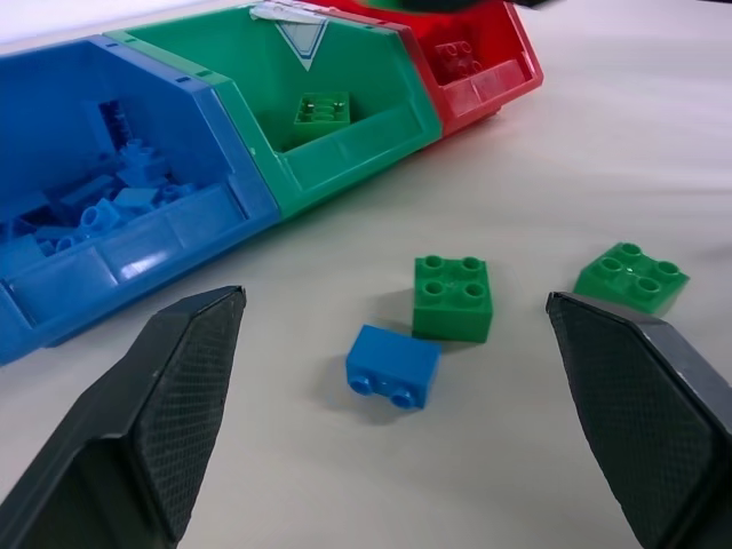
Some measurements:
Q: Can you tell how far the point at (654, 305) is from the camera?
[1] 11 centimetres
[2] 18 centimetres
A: 2
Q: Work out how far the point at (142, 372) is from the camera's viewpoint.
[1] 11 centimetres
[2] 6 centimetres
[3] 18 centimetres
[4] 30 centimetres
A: 2
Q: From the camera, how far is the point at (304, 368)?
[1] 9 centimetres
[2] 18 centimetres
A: 2
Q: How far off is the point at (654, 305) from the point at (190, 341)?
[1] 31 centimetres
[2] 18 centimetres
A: 2
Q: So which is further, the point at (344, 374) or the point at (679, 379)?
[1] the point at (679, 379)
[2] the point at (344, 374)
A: 2
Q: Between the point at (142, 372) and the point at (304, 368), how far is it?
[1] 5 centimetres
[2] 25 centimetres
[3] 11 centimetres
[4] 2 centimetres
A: 3
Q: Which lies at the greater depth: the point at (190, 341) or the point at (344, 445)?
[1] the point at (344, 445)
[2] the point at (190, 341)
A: 1
